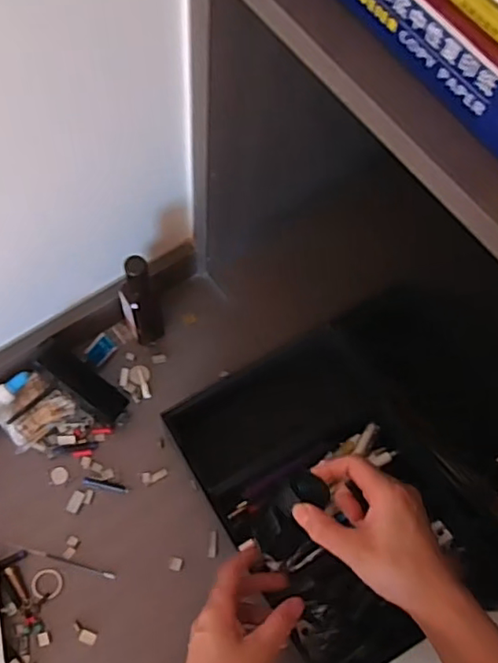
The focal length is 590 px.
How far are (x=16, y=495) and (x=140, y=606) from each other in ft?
0.587

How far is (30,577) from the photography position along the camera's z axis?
575 mm

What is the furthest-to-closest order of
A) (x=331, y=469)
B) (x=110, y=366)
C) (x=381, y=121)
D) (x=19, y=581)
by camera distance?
(x=110, y=366)
(x=19, y=581)
(x=331, y=469)
(x=381, y=121)

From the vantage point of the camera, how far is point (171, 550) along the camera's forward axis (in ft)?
1.974

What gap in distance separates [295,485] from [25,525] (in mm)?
332

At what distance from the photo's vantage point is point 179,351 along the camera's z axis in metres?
0.711

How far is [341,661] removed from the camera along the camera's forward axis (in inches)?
20.84

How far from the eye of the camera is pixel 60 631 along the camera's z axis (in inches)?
21.89

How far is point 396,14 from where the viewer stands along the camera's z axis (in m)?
0.350

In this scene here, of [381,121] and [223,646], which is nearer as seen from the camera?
[381,121]

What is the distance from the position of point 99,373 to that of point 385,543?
1.312ft

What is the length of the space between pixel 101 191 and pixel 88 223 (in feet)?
0.124

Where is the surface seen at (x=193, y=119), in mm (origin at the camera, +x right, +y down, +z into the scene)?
(-49, -182, 551)

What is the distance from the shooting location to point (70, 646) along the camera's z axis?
21.69 inches

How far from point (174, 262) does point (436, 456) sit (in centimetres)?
36.5

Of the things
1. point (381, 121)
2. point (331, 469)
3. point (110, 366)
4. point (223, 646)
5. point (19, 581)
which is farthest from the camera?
point (110, 366)

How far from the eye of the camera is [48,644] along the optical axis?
1.805ft

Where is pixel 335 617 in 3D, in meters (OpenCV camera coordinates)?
(0.082, 0.272, 0.533)

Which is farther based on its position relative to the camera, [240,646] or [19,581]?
[19,581]

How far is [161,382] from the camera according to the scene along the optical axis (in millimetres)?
685

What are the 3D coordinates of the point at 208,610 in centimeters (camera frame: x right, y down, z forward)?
(-3.1, 21.2, 42.4)
